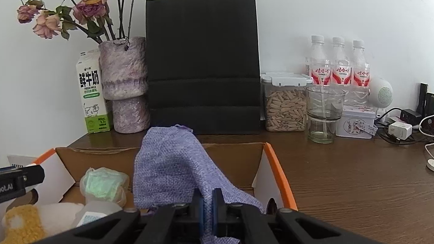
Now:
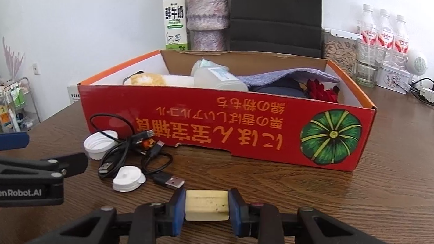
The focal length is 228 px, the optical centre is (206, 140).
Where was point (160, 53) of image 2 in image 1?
[56, 152]
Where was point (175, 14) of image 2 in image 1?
[90, 81]
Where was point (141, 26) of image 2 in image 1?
[63, 93]
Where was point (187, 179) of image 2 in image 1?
out of view
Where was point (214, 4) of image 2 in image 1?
[129, 65]
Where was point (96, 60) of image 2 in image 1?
[28, 130]
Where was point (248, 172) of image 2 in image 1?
out of view
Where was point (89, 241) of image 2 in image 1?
on the gripper
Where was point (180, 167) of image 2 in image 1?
out of view
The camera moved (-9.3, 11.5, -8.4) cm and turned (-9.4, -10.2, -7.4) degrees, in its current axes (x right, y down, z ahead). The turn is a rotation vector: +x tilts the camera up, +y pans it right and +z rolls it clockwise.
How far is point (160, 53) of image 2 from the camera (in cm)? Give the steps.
In image 1: (56, 152)
Lens distortion: too large to triangulate
Estimated depth ≈ 43.8 cm
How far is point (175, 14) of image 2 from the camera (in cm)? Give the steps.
In image 1: (90, 81)
Lens distortion: too large to triangulate
Estimated depth ≈ 64.8 cm
